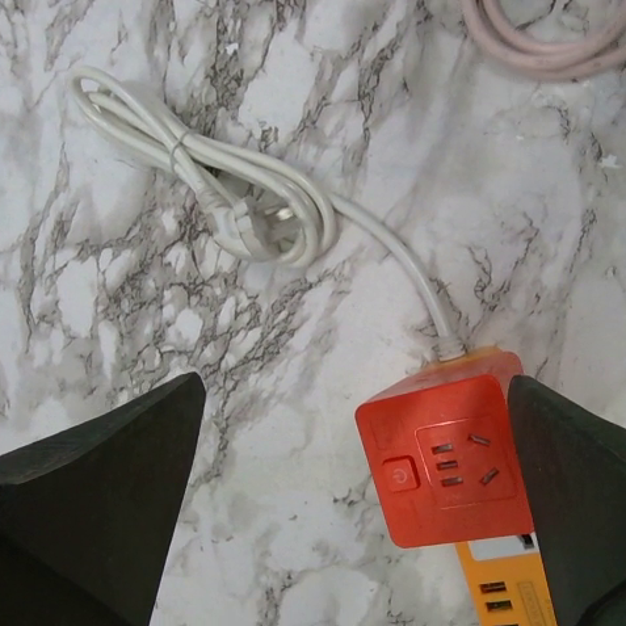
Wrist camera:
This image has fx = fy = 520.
The arm's lateral step to align the jaws with the orange USB strip near (503,567) is 3 in to the right.
The distance from the fingertips to the red cube socket is 2 in.
The depth at the orange USB strip near (503,567) is 10 in.
